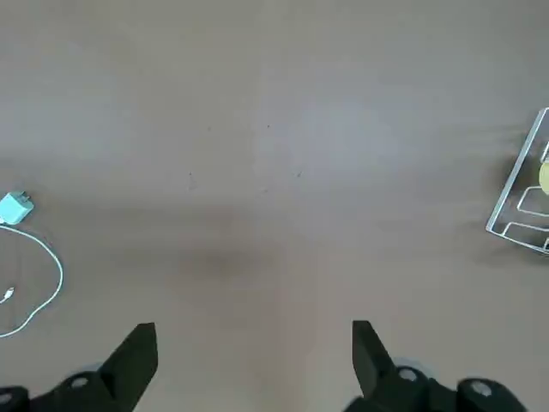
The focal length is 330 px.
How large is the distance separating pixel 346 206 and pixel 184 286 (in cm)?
32.9

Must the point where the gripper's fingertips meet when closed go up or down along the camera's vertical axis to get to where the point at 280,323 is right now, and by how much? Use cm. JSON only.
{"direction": "down", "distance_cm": 16.0}

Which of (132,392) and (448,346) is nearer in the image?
(132,392)

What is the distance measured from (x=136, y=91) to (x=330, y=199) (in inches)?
15.26

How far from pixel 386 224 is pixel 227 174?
296 millimetres

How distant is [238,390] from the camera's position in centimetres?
63.3

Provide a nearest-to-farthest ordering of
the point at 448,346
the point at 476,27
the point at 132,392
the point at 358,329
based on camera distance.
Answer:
the point at 132,392 → the point at 358,329 → the point at 476,27 → the point at 448,346

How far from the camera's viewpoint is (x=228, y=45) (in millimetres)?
563

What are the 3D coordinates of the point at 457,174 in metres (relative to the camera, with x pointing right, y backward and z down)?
(0.319, -0.579, -0.058)

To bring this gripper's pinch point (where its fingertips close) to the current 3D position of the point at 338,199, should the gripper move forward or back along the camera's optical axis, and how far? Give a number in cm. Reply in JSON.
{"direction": "forward", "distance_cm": 43.3}

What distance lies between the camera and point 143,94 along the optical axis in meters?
0.575

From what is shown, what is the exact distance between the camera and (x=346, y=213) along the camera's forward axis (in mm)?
591

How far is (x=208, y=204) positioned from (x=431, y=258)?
0.413 metres

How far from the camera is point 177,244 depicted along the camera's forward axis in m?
0.603

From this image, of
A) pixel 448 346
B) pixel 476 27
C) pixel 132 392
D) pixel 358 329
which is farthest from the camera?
pixel 448 346

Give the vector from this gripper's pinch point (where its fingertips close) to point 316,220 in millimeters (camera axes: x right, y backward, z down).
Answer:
(81, -438, -32)

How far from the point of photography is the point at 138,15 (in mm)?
560

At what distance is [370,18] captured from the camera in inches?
21.78

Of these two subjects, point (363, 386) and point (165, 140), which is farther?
point (165, 140)

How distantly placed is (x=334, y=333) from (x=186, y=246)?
1.037 ft

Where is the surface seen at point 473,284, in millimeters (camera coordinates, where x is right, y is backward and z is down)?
(360, -601, 141)

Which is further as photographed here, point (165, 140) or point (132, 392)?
point (165, 140)

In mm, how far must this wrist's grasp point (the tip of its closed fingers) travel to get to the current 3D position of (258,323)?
489

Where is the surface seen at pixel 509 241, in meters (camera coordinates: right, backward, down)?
(0.418, -0.590, 0.061)

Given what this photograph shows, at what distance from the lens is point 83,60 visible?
1.871ft

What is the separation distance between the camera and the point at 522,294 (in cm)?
60.1

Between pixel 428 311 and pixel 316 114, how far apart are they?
1.350ft
